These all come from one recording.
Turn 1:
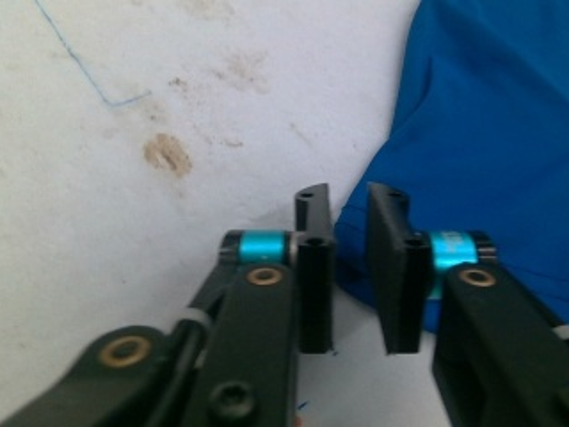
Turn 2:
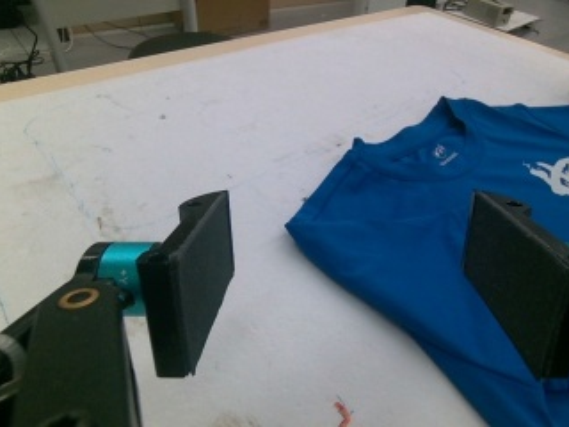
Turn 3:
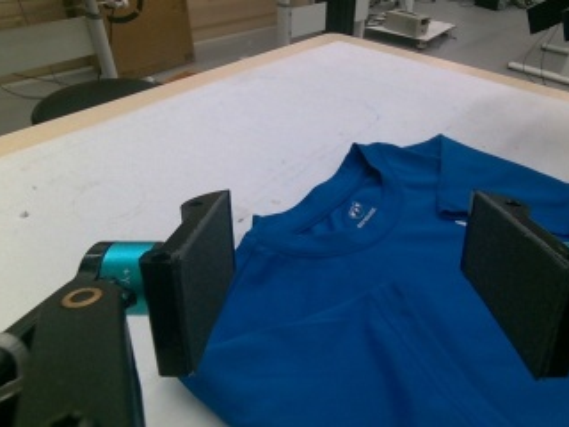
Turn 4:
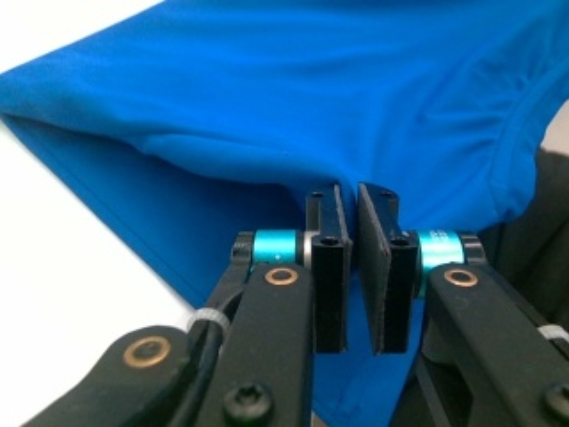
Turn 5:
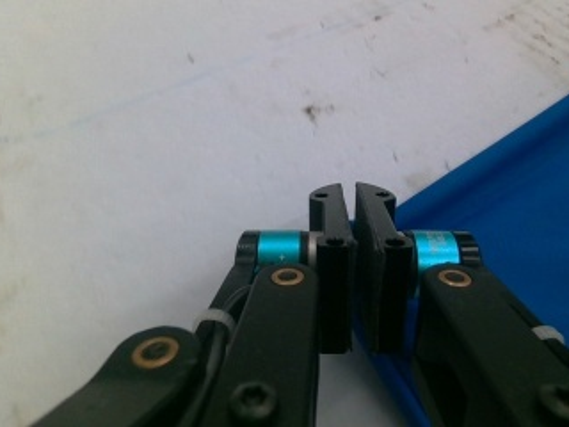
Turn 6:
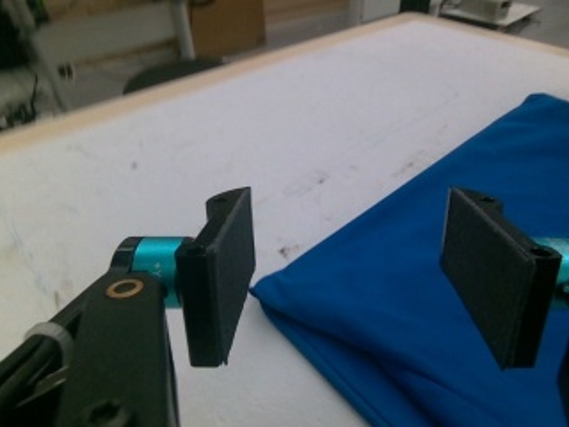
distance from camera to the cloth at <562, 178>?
0.278 meters.
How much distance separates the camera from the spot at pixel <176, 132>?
0.355 meters.
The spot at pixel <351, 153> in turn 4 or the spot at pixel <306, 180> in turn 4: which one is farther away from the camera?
The spot at pixel <351, 153> in turn 4.
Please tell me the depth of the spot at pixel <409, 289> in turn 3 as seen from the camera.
0.224 meters.
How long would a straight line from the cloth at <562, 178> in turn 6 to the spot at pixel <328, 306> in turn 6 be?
0.221 meters.
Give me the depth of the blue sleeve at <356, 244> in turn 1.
0.103 meters.
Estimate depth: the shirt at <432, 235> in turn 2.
0.236 meters.
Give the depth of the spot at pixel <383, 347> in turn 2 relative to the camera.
0.185 meters.
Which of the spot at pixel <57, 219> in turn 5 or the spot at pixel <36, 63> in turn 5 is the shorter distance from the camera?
The spot at pixel <57, 219> in turn 5.
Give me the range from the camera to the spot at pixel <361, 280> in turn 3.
0.229 meters.
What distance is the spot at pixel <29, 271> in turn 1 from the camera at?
0.100 meters.
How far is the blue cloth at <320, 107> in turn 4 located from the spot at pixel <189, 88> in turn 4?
0.062 meters.
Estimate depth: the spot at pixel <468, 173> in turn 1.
0.135 meters.
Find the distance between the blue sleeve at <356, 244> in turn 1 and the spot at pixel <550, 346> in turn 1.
0.055 meters.
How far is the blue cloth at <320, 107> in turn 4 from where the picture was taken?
0.184 meters.
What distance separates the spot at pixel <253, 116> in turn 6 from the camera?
0.373 meters.
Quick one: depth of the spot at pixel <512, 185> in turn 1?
0.136 meters.
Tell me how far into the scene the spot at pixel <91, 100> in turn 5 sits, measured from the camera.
0.155 meters.
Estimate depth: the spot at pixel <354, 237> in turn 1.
0.104 meters.
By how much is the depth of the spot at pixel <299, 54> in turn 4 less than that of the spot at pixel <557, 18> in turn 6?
2.460 meters.
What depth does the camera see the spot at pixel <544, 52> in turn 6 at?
0.484 meters.
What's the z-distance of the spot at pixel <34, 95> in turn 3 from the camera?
1.975 meters.
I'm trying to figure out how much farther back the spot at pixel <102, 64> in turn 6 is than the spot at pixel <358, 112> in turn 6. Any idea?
1.807 meters.
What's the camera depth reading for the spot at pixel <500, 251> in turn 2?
0.089 meters.
